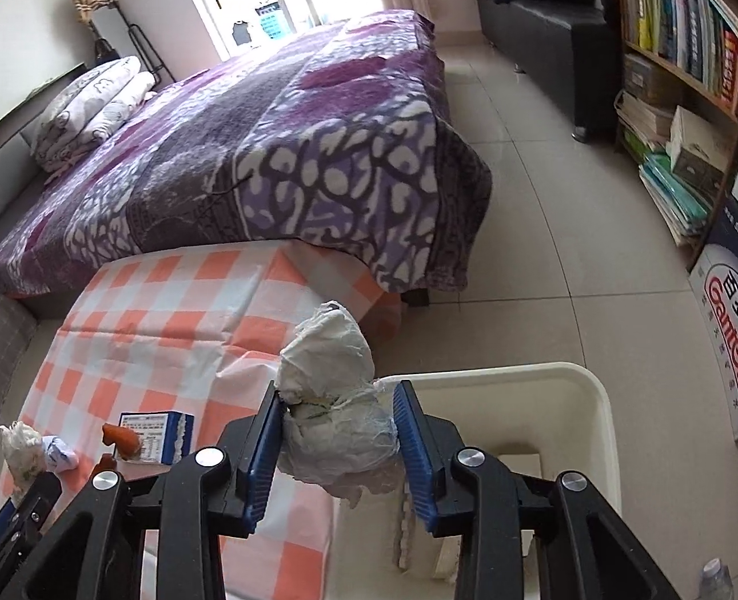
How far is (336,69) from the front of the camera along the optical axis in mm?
619

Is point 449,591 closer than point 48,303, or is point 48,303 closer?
point 449,591

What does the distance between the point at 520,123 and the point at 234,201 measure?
1.015 metres

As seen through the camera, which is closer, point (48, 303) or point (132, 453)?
point (132, 453)

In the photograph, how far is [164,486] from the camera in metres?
0.059

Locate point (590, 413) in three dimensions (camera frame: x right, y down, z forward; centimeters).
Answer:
(19.2, 9.5, 24.8)

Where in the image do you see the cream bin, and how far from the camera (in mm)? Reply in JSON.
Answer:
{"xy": [598, 406], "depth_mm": 238}

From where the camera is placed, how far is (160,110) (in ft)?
3.627

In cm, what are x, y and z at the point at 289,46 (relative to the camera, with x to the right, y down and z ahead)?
(-28.5, -98.5, 108.4)

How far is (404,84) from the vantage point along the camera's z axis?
49.1 centimetres

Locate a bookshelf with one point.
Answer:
(683, 28)

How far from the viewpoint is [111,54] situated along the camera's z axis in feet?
4.720

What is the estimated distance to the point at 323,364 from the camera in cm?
10.8

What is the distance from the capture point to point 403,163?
0.409m

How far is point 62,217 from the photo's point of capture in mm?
662

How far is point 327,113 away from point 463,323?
1.380 ft

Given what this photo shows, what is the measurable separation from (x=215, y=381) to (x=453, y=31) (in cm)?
239.9

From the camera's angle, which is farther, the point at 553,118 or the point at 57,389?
the point at 553,118

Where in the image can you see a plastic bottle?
(712, 589)

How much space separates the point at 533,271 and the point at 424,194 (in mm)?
356

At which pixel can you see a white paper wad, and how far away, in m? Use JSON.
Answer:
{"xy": [335, 383], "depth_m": 0.110}
